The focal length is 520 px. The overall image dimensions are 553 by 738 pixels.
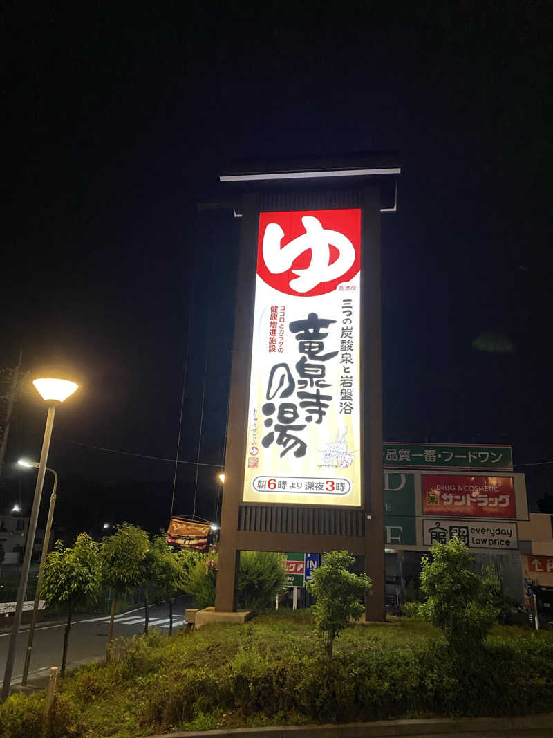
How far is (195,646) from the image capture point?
11688mm

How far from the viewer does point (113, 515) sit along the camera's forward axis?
71188 millimetres

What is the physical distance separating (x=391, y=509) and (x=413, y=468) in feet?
9.03

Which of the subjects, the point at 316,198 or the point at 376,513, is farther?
the point at 316,198

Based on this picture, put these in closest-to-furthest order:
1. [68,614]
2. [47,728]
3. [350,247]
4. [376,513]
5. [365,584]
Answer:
1. [47,728]
2. [365,584]
3. [68,614]
4. [376,513]
5. [350,247]

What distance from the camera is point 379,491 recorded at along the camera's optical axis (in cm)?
1669

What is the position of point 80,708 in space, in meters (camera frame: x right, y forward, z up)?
(-3.62, 9.53, -6.27)

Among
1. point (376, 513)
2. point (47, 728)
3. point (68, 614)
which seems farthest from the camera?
point (376, 513)

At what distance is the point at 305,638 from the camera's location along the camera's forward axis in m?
11.7

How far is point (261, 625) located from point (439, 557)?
6176 millimetres

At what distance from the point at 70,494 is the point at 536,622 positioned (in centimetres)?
5529

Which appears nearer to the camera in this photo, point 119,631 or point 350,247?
point 350,247

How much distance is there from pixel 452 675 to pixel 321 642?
2.51 metres

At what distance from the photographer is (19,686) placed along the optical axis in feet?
50.3

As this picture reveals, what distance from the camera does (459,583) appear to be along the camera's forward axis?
1016 centimetres

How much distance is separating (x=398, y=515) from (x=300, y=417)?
15.6m

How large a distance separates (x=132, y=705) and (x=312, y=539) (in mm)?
7726

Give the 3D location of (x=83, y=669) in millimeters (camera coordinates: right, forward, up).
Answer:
(-4990, 13328, -7748)

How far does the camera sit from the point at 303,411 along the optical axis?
17547 mm

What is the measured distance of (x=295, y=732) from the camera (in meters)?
8.31

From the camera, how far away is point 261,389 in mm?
18062

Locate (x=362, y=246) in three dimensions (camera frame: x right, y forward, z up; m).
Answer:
(3.23, 19.39, 4.60)

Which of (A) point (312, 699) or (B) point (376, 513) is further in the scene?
(B) point (376, 513)
